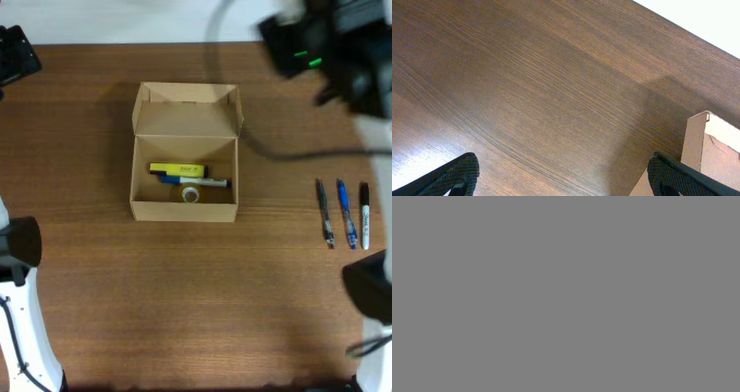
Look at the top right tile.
Does the box at x=712, y=147 or pixel x=684, y=132 sit farther from the camera? I'd go with pixel x=684, y=132.
What depth would a depth sensor at the camera report for pixel x=699, y=55 (inches)? Somewhere near 15 inches.
what depth is pixel x=635, y=16 at
In inches, please. I'd say 15 inches.
Please give distance of the box at x=712, y=147 from pixel x=447, y=60. In inches, please. It's about 22 inches.
If I'm looking through this camera, how far away is pixel x=654, y=120 (inches)? 15 inches or so.
From the camera, how far is pixel x=452, y=14 (inches)? Roughly 15 inches from the viewpoint.
Are the camera and pixel x=659, y=61 separated by more than 7.8 inches? Yep
I'd like the distance from the camera to pixel x=447, y=60. In inches, please. 15 inches or so.
